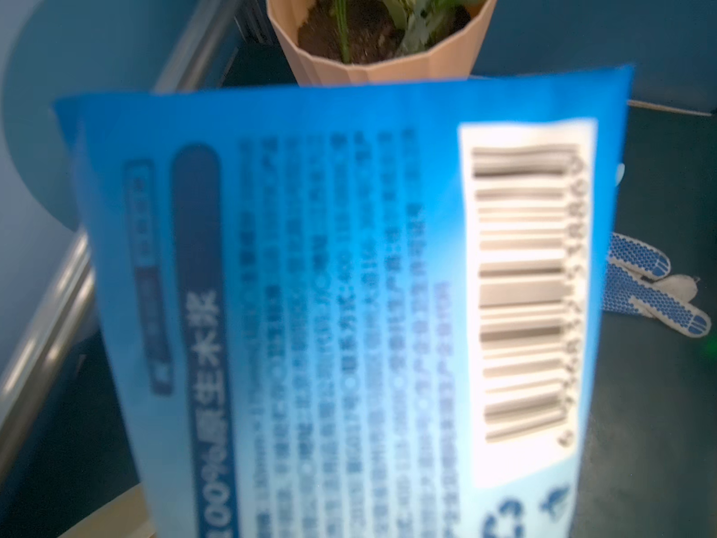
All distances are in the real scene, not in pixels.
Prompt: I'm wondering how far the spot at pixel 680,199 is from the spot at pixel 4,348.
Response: About 30.7 inches.

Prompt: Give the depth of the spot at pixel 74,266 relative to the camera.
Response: About 13.8 inches.

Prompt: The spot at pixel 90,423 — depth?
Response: About 14.4 inches.

